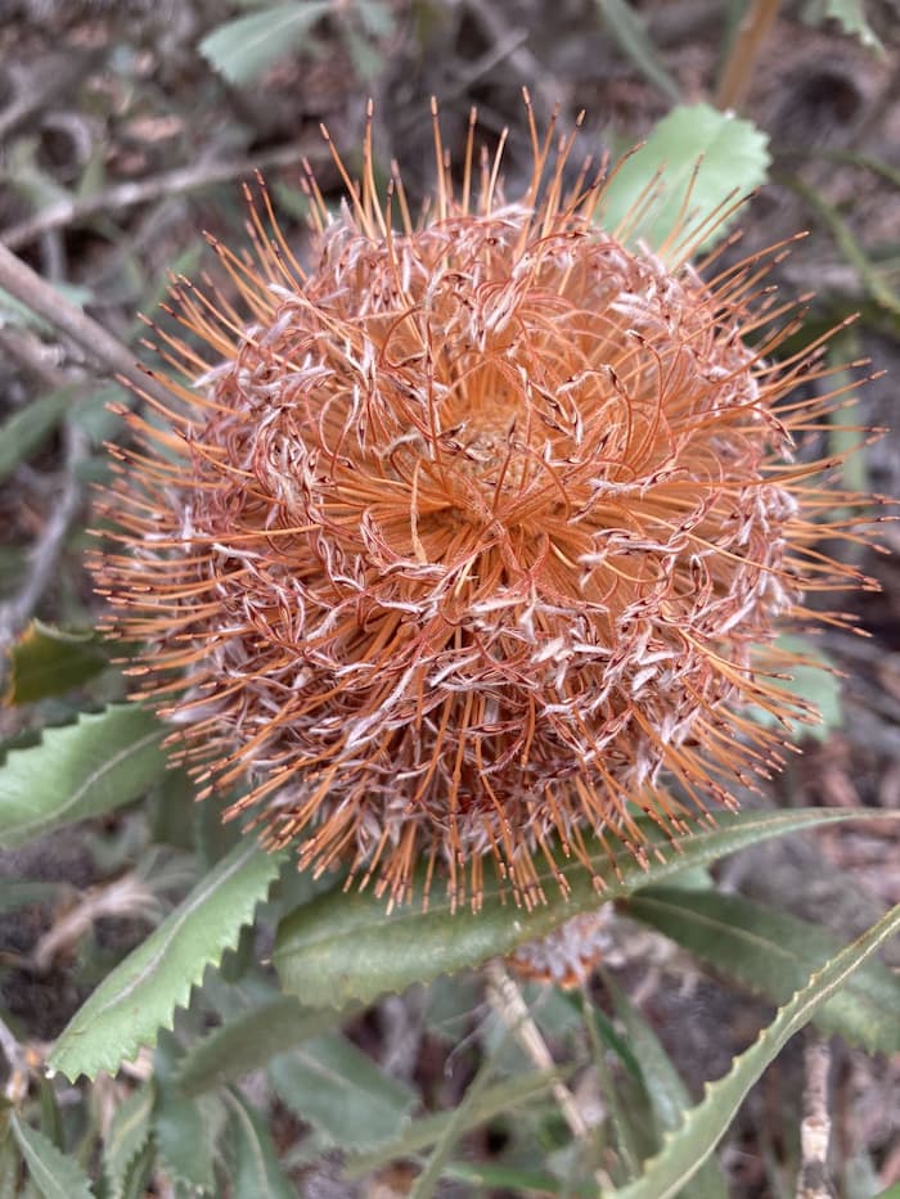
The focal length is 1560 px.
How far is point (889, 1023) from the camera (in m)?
0.18
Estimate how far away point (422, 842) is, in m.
0.17
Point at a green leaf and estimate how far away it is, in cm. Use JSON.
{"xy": [165, 967], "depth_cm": 16.2}
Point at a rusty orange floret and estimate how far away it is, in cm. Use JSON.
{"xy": [473, 531], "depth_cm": 17.1}
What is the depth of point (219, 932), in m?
0.16
